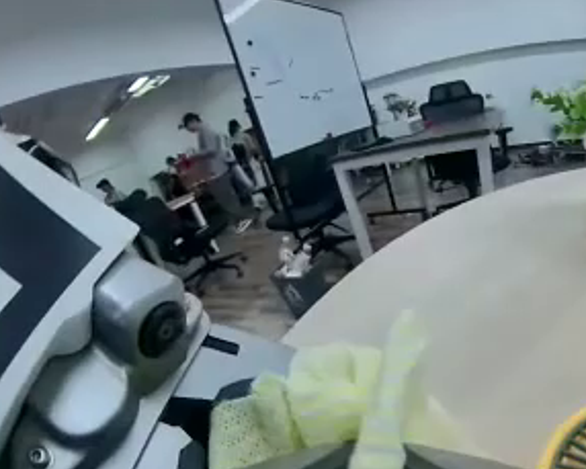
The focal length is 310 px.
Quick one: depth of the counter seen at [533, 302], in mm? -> The counter seen at [533, 302] sits about 185 mm away.
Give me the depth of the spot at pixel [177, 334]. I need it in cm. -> About 9.5 cm from the camera.
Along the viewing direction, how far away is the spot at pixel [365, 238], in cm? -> I'd estimate 179.7 cm.
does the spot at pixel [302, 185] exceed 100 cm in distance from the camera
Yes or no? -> Yes.
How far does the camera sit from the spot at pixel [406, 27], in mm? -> 3950 mm.
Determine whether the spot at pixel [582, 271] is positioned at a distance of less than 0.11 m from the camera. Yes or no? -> No.
